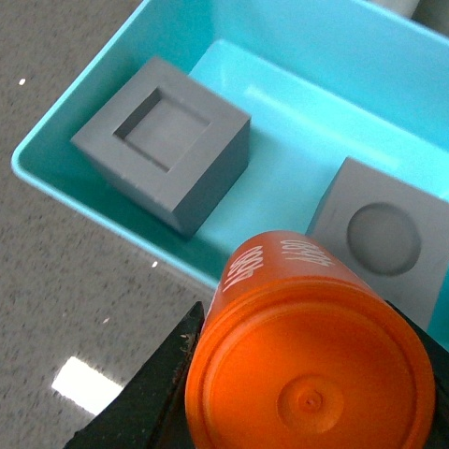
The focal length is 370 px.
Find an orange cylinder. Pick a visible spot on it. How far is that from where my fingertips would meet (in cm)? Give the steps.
Where the fingertips would meet: pixel (281, 312), depth ≈ 10.0 cm
Orange cylinder: pixel (306, 362), depth ≈ 6.5 cm
Forward = object depth - fingertip depth = 6.5 - 10.0 = -3.5 cm
Right of the fingertips ≈ 0.2 cm
Down from the fingertips ≈ 0.1 cm
Distance = √(forward² + right² + down²) = √((-3.5)² + 0.2² + 0.1²) = 3.5 cm
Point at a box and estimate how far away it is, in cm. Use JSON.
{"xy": [338, 79], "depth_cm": 34.5}
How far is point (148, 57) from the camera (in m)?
0.290
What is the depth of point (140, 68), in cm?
26.9
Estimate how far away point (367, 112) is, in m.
0.356
